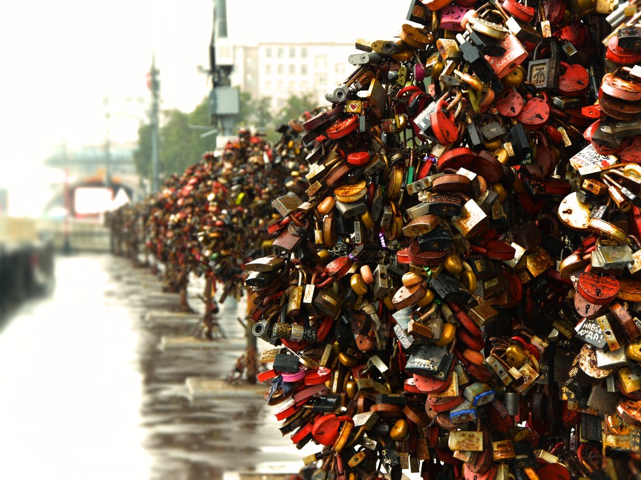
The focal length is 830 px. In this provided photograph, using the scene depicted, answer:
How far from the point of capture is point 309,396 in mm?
3967

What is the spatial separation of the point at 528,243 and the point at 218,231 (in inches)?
326

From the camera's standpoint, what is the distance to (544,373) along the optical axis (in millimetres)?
3494

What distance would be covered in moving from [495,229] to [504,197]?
0.60 ft

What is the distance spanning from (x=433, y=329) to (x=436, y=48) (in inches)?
56.2

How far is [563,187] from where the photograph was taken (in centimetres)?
339

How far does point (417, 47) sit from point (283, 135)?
17.6ft

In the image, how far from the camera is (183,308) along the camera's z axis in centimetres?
2153

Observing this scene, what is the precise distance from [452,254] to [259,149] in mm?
8378

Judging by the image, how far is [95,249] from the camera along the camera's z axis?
1446mm

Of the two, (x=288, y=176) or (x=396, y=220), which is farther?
(x=288, y=176)

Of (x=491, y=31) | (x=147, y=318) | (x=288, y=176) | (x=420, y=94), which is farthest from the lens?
(x=147, y=318)

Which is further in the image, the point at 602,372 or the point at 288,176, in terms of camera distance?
the point at 288,176

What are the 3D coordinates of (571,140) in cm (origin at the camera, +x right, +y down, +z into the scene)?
(104, -41, 344)

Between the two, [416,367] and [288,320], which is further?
[288,320]

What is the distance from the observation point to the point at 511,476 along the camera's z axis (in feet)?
10.7

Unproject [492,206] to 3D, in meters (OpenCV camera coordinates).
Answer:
(0.65, -0.12, 3.12)

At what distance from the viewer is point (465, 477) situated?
3.21 m

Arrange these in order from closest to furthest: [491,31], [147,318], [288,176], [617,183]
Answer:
[617,183], [491,31], [288,176], [147,318]

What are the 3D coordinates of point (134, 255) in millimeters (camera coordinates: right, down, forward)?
(-9387, 805, 42122)

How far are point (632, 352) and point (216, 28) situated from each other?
53.1 ft

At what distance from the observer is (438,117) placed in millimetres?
3096

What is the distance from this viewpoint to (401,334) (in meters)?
3.19
